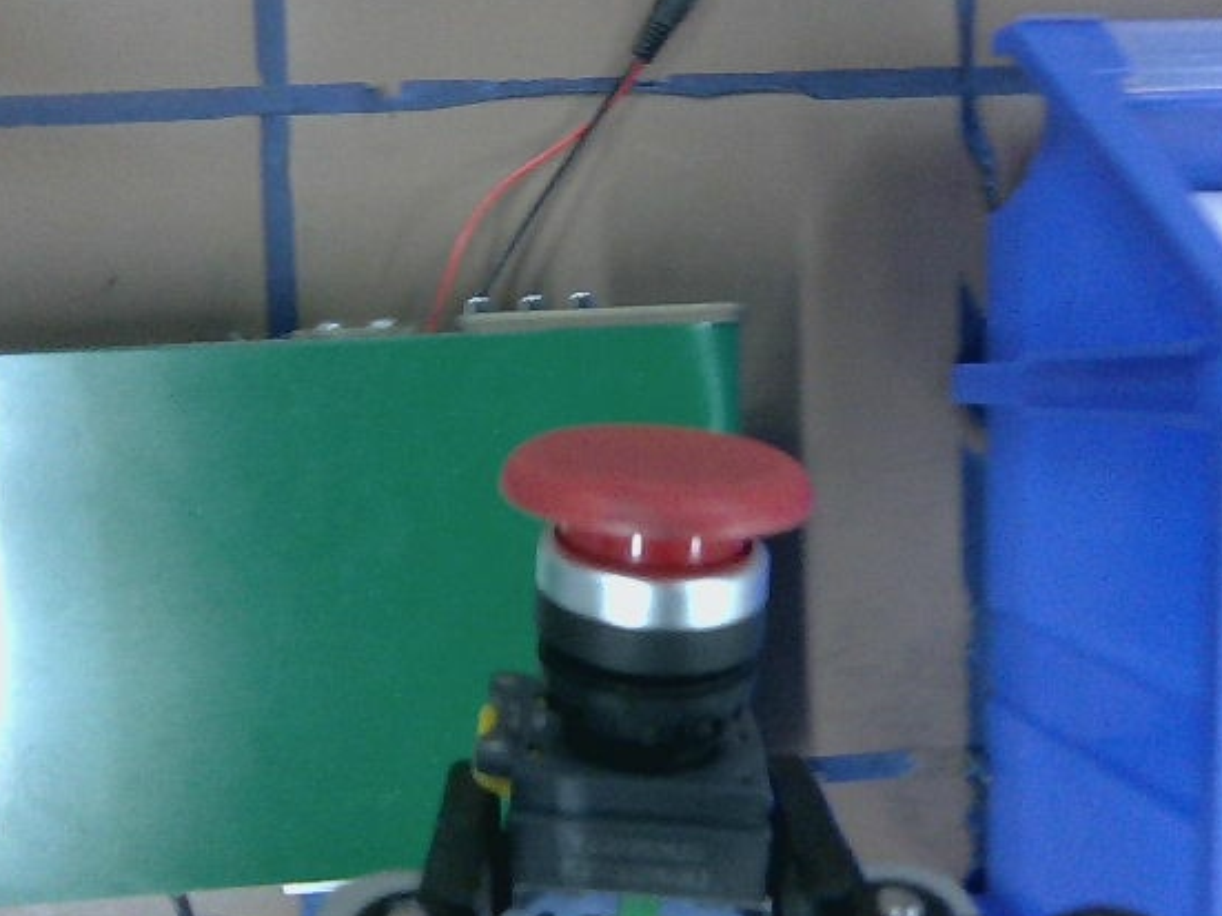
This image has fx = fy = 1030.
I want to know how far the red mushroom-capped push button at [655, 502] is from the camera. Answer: around 129mm
